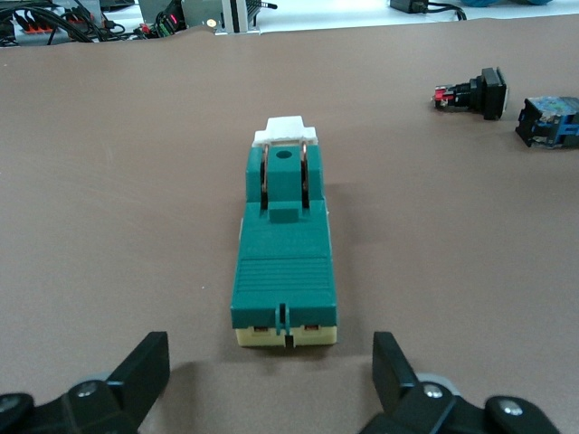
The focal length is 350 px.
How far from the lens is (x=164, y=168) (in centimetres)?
28.4

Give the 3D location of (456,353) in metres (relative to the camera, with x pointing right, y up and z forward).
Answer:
(0.072, -0.058, 0.153)

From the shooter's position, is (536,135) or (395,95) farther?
(395,95)

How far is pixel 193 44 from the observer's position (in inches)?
23.16

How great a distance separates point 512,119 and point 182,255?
320 mm

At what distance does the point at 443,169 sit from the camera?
0.267 m

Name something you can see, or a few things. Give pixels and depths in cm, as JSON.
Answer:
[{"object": "white lever", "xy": [285, 132], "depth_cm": 21.5}]

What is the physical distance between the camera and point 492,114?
1.067ft

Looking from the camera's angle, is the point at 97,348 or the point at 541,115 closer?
the point at 97,348

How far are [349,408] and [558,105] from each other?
0.290m

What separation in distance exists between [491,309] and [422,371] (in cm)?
5.1

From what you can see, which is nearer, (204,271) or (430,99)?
(204,271)

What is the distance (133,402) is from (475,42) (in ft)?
2.047

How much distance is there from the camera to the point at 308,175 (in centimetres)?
18.6

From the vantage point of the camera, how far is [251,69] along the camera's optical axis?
0.474 metres

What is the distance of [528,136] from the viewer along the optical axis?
28.9 cm

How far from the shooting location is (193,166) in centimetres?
28.5

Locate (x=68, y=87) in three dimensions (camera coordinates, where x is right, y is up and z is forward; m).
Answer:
(-0.292, 0.175, 0.453)
